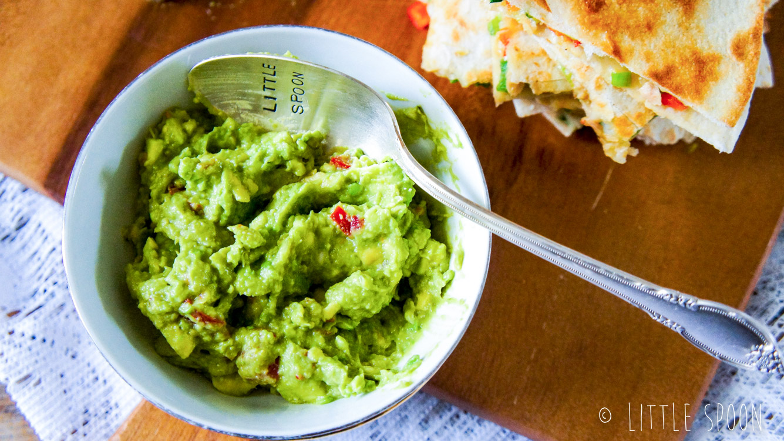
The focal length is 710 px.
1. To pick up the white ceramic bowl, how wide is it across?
~4.8 inches
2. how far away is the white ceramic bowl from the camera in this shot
~8.4 inches
